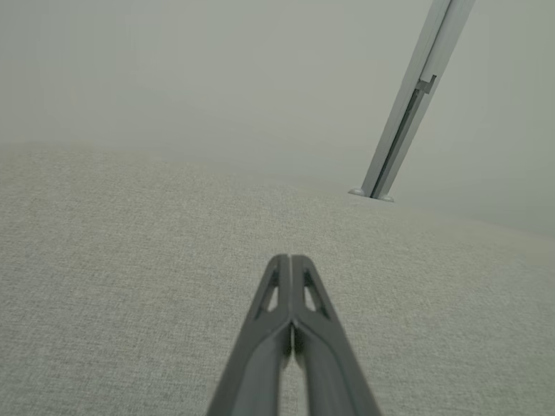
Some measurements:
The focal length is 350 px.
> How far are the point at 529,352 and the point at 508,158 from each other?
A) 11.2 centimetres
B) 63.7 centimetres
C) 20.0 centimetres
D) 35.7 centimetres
B
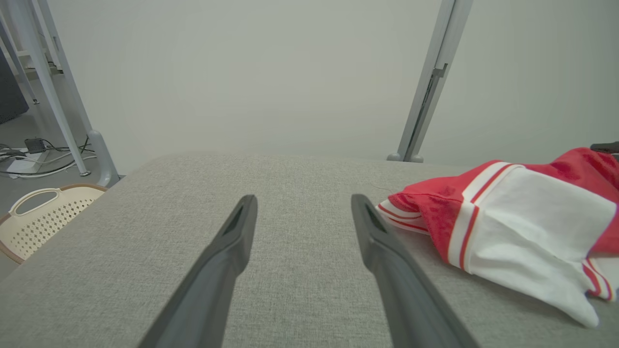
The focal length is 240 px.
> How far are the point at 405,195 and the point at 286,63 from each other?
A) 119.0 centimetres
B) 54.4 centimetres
B
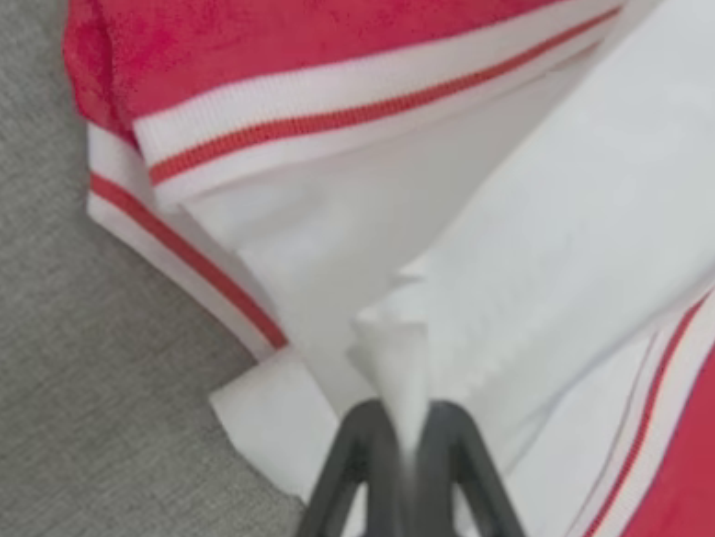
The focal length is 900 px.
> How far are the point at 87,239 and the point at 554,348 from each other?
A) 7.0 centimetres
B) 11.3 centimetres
B
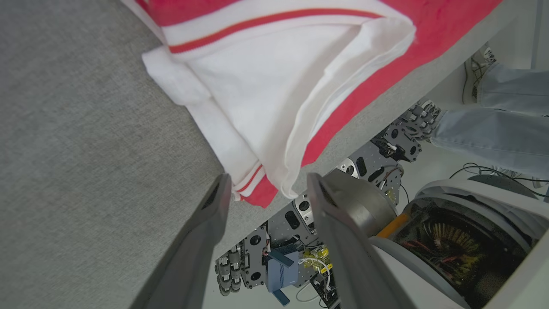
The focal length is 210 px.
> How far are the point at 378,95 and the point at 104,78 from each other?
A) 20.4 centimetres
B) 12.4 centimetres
A
